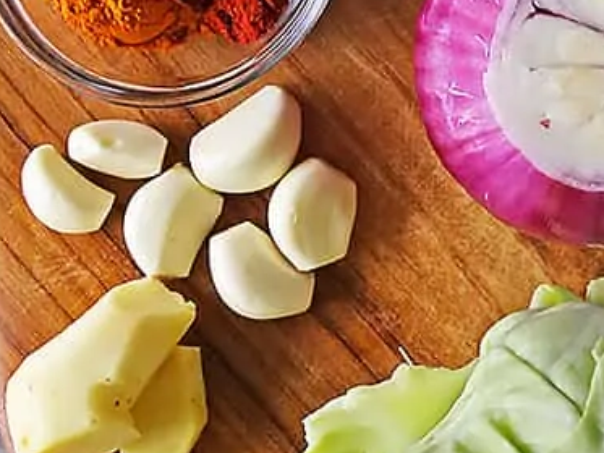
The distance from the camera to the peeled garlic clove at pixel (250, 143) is 619mm.
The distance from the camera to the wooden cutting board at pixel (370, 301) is 627mm.
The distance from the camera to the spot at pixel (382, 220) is 627mm.
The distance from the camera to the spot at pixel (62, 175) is 623mm.
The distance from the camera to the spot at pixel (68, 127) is 631mm.
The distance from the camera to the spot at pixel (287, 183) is 621mm.
